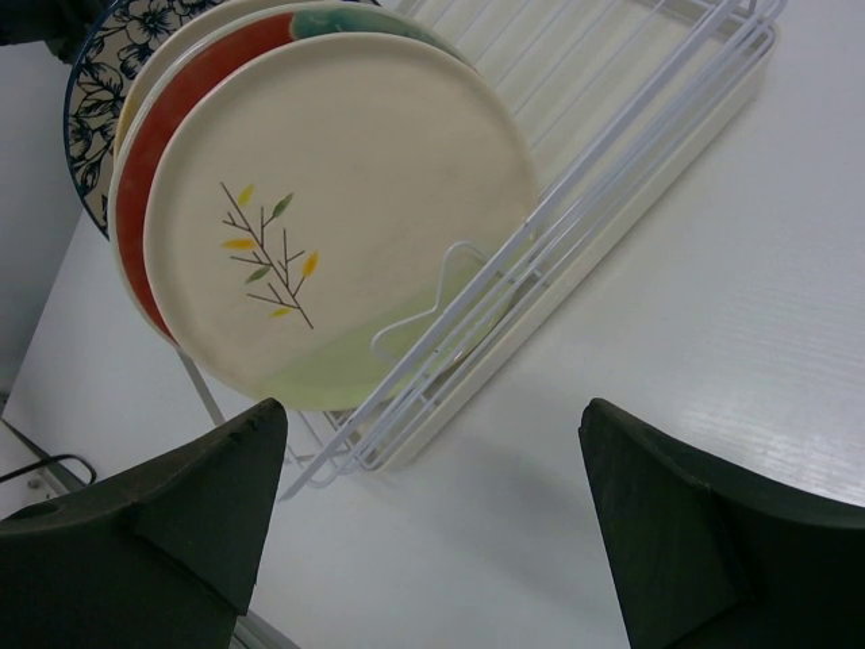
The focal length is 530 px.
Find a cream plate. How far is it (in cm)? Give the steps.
Position in the image: (319, 183)
Opposite edges: (189, 355), (452, 58)
Size in the image = √((452 − 189)² + (355 − 58)²) = 397 px
True size ≈ 19.5 cm
Distance = focal length × true size ÷ size in the image = 530 × 19.5 ÷ 397 = 26.0 cm
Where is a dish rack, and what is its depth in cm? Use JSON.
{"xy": [619, 88], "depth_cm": 36.2}
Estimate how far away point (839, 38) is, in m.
0.325
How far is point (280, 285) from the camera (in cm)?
27.5
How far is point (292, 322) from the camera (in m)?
0.289
